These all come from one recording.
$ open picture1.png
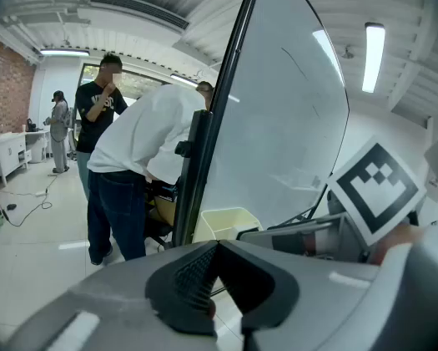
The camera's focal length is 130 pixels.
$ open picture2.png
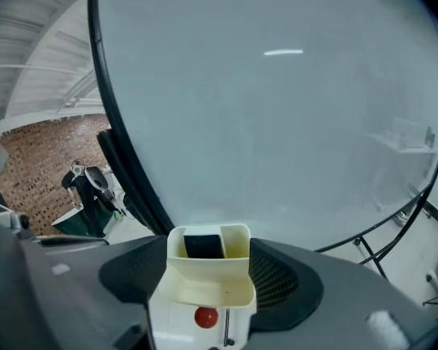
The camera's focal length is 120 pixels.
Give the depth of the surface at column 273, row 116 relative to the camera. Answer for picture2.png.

3.9 inches

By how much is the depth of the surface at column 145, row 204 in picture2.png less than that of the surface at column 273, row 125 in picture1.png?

4.3 inches

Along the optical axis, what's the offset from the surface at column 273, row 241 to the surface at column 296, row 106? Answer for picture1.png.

6.0 inches

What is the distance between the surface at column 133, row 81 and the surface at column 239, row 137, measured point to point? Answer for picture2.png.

4.5 inches

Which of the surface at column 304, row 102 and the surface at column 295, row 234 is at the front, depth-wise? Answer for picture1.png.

the surface at column 295, row 234

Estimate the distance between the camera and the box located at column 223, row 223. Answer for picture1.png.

10.3 inches

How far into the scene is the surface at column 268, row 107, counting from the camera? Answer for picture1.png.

8.7 inches

